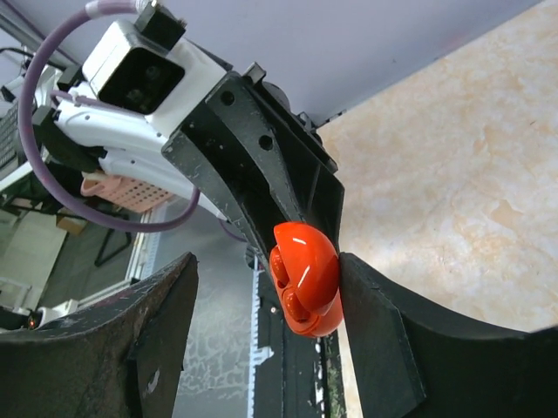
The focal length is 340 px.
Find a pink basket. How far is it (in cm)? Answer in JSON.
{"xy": [138, 196], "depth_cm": 95.3}
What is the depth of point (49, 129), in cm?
39.9
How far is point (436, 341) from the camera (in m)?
0.062
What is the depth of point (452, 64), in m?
0.569
